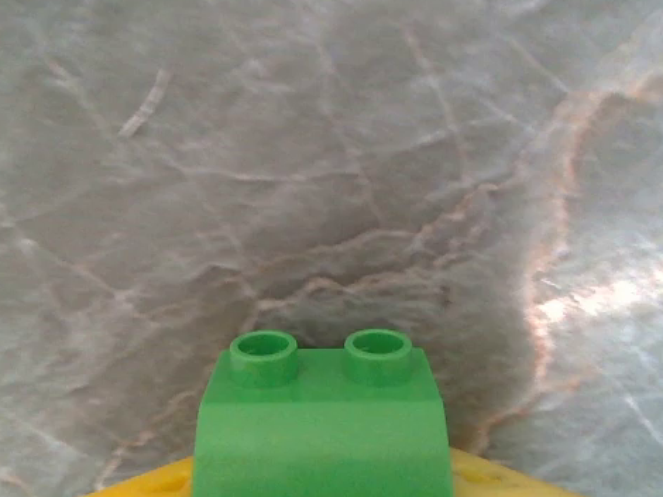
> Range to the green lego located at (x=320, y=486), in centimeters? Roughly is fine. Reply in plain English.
From where the picture was taken, the green lego located at (x=320, y=486) is about 6 cm away.
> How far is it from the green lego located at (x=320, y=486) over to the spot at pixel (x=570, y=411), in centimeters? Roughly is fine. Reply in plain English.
The distance separating the green lego located at (x=320, y=486) and the spot at pixel (x=570, y=411) is roughly 5 cm.
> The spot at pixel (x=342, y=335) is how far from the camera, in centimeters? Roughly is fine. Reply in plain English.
The range from the camera to the spot at pixel (x=342, y=335) is 9 cm.
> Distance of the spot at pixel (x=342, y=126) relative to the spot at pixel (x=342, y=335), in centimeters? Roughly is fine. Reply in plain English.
The Euclidean distance from the spot at pixel (x=342, y=335) to the spot at pixel (x=342, y=126) measures 3 cm.
